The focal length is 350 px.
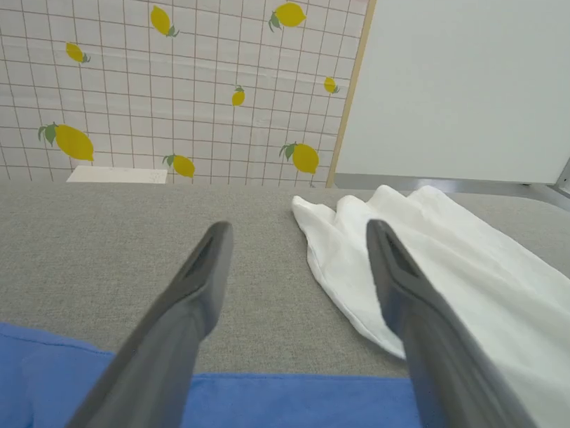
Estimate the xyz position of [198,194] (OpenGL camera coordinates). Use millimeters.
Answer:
(-105, 25, -418)

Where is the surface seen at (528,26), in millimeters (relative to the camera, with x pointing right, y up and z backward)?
(771, 596, -1054)

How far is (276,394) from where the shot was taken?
21.7 centimetres

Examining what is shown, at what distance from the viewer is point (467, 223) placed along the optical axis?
43.2cm

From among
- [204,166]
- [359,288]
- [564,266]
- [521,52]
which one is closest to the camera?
[359,288]

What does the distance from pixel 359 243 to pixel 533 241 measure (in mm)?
273

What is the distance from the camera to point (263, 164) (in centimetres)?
98.1

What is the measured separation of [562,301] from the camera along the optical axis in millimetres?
325

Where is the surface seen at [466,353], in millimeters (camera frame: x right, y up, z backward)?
(36, -27, -68)

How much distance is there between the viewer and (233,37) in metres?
0.791

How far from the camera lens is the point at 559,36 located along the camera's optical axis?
1.096 metres

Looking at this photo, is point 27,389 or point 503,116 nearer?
point 27,389

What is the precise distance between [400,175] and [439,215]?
2.869 ft

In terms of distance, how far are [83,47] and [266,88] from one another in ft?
1.374

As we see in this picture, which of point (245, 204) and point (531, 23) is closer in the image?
point (245, 204)

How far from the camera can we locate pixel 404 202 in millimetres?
426

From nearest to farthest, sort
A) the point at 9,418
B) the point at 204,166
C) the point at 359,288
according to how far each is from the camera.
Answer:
the point at 9,418 < the point at 359,288 < the point at 204,166

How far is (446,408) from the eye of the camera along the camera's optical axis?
2.45 inches

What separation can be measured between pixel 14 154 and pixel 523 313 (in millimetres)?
1057

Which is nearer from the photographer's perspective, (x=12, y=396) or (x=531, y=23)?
(x=12, y=396)

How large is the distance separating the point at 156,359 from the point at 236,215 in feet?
1.046

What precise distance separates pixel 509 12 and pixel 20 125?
1391 mm

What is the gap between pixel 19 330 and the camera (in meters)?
0.220
